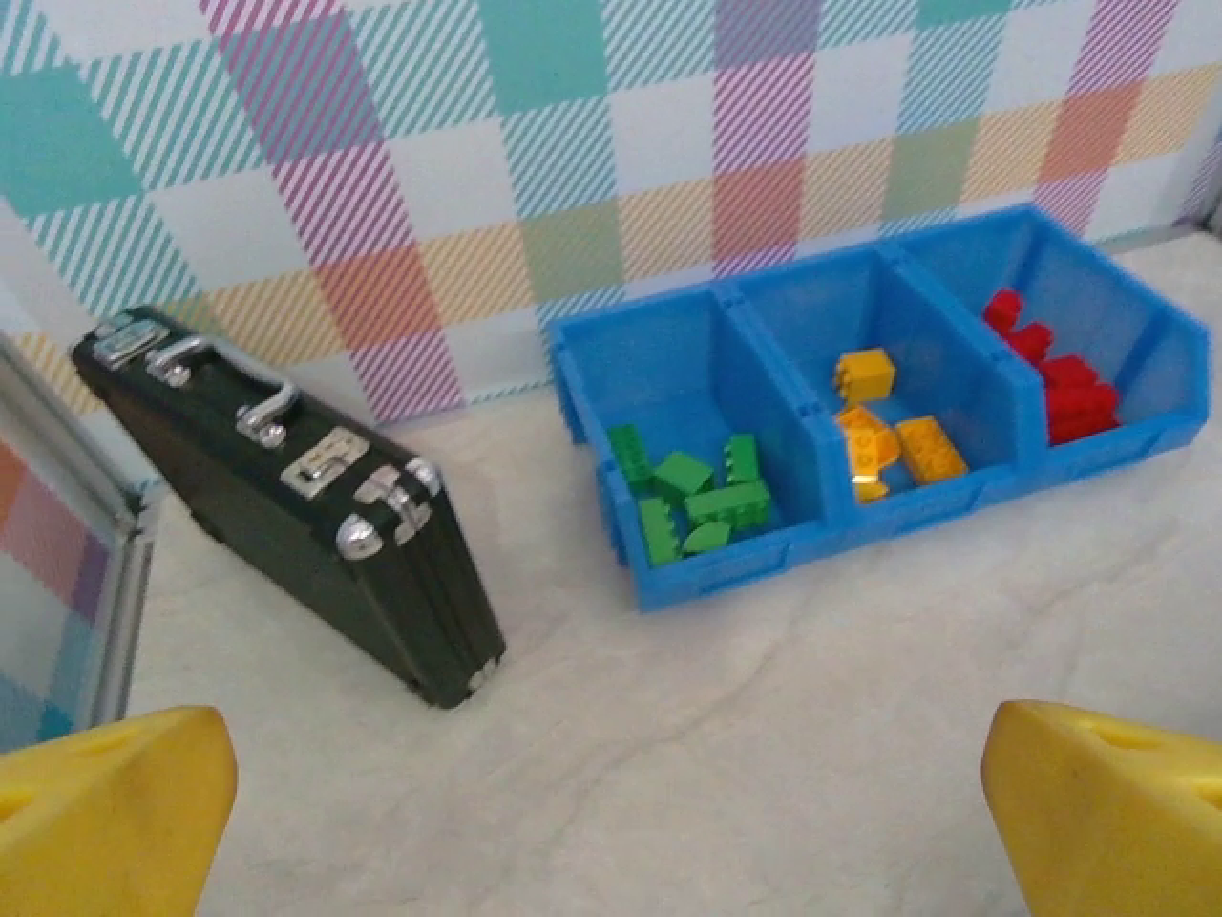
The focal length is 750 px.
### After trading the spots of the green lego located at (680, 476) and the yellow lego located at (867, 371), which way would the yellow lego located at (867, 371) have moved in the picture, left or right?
Left

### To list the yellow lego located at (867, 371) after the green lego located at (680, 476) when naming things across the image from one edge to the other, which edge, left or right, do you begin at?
Left

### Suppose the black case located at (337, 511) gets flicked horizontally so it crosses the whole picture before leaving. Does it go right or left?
Right

